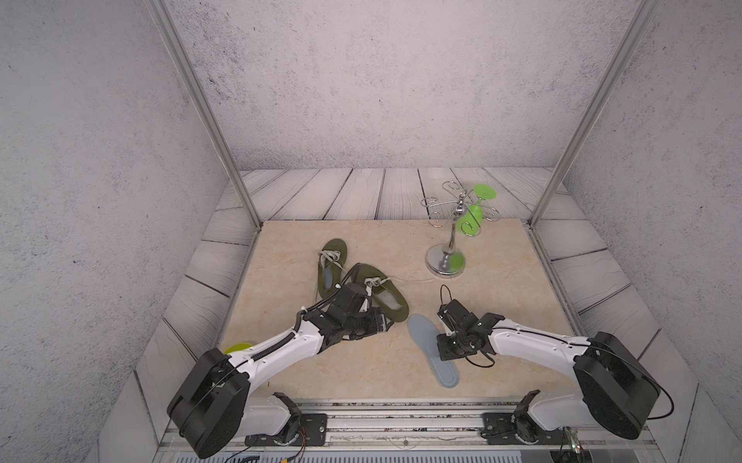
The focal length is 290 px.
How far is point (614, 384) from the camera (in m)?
0.430
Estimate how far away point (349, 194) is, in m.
1.168
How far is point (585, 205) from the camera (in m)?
0.970
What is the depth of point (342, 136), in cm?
99.0
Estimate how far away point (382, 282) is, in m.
0.970
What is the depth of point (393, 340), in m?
0.907
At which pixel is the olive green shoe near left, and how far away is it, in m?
(331, 259), 1.024 m
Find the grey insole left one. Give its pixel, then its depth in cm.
(424, 333), 92.2 cm
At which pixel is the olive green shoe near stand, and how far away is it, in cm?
(380, 287), 95.3 cm
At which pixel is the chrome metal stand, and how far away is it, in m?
(448, 259), 1.078 m
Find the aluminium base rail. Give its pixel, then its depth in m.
(392, 425), 0.761 m
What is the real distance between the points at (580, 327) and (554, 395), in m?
0.499
